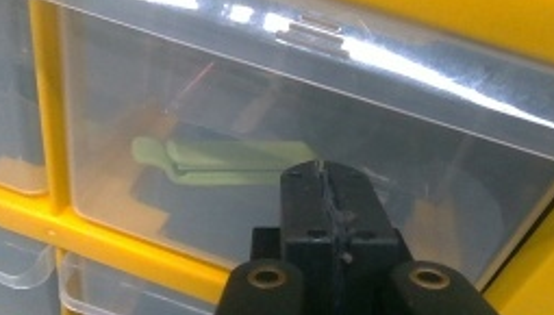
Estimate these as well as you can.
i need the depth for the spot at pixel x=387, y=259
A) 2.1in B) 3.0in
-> B)
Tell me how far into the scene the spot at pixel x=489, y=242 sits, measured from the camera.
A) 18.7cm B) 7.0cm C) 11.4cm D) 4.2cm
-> C)
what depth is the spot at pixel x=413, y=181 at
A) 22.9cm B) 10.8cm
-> B)
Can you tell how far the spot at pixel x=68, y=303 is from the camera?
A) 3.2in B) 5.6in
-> B)
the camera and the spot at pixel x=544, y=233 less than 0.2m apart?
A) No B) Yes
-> B)
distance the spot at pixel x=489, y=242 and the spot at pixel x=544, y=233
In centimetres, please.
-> 1.2cm
